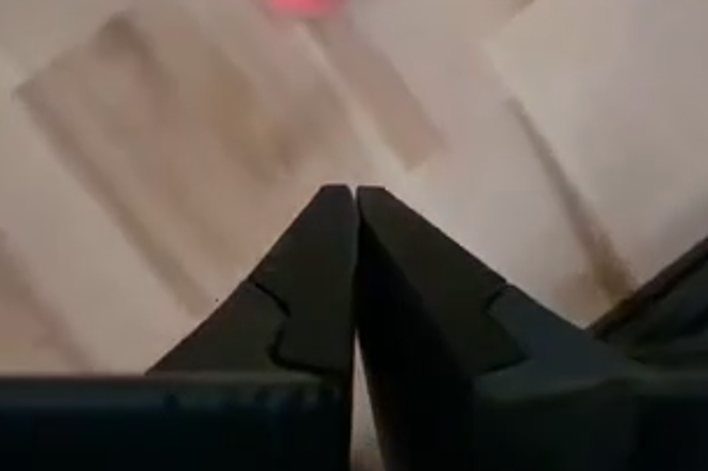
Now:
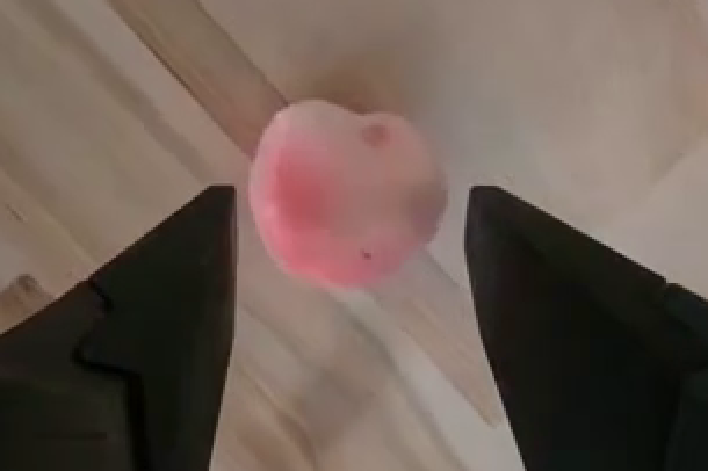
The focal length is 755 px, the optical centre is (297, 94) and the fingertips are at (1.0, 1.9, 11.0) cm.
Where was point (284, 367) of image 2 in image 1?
[273, 104]
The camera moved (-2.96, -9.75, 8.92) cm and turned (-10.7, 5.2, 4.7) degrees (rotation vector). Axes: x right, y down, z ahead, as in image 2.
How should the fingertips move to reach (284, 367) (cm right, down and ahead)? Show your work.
In image 1: (273, 104)
Lens distortion: small
Corrected for the turn = (273, 104) rotated by (10.7, -5.2, -4.7) degrees = (198, -34)
Shift in y = -34 - 367 = -401 px
Pixels from centre = -34 - 94 = -128 px
Depth = (focal length * move down - pixels from centre * move ahead) / shift = (755 * (-9.75) - (-128) * 8.92) / (-401) = (-7361.25 - (-1141.76)) / (-401) = -6219.49 / (-401) = 15.5 cm
Right of the camera = (x - centre x) * depth / focal length = (284 - 297) * 15.5 / 755 = -0.3 cm
Down from the camera = (y - centre y) * depth / focal length = (367 - 94) * 15.5 / 755 = 5.6 cm
Offset = (right, down, depth) - fingertips = (-0.3, 5.6, 15.5) - (1.0, 1.9, 11.0) = (-1.3, 3.7, 4.5) cm
Between the fingers? no
